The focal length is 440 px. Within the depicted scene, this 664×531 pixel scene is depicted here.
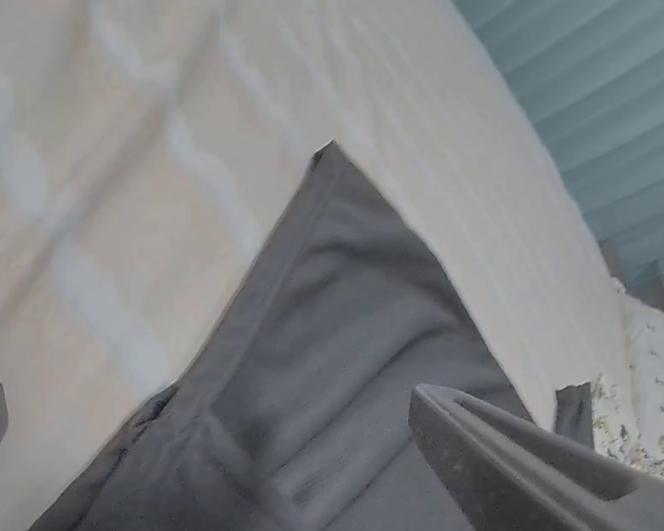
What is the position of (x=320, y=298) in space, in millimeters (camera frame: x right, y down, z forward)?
(-5, 15, 208)

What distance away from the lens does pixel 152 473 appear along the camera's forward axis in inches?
4.54

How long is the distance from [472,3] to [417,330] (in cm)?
145.0

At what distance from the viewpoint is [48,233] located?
11.9cm

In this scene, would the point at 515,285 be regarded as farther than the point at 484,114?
No

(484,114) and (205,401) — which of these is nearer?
(205,401)

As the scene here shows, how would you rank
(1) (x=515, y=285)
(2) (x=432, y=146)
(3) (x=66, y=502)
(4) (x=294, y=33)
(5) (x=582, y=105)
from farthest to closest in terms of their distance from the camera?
(5) (x=582, y=105)
(1) (x=515, y=285)
(2) (x=432, y=146)
(4) (x=294, y=33)
(3) (x=66, y=502)

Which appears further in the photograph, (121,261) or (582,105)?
(582,105)

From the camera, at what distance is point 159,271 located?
0.492 feet

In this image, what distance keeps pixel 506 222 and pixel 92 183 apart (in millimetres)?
522

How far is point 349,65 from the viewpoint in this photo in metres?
0.348

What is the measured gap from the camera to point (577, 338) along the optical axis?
70.8cm

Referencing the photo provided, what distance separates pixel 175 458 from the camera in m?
0.124

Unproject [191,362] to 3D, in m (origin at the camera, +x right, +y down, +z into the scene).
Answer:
(-0.047, 0.035, 0.150)

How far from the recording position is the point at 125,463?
0.366 feet

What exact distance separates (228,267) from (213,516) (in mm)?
93

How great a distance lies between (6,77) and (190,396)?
12.9cm

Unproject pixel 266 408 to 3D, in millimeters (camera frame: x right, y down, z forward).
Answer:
(-22, 53, 161)

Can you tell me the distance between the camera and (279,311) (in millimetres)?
183

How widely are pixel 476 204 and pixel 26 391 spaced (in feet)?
1.493

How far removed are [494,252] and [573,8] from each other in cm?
127.7

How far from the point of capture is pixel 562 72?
138.9cm

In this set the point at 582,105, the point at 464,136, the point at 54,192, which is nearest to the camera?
the point at 54,192
